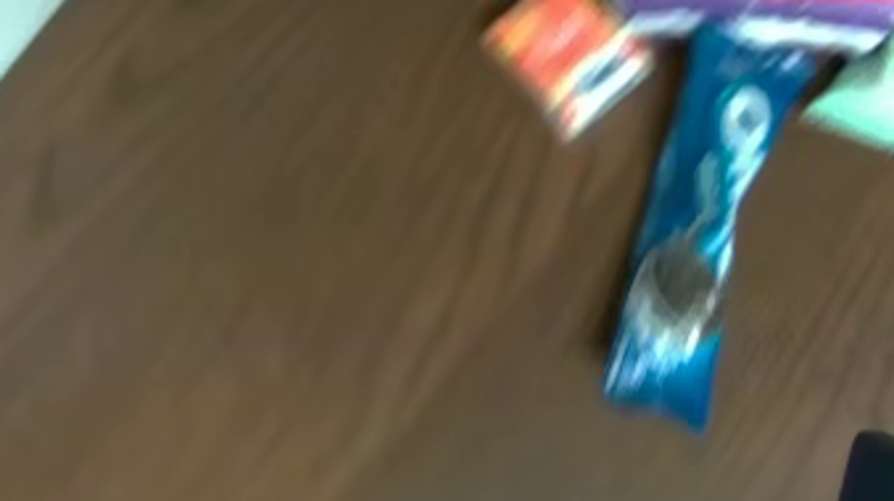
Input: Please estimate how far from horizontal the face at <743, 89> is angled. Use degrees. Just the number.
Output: 13
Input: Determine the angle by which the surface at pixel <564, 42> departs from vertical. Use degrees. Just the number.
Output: 84
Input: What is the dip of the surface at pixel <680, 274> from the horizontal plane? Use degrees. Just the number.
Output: 25
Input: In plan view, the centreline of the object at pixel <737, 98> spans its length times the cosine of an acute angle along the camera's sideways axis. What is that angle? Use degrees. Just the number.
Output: 71
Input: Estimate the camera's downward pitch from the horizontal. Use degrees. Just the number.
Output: 76
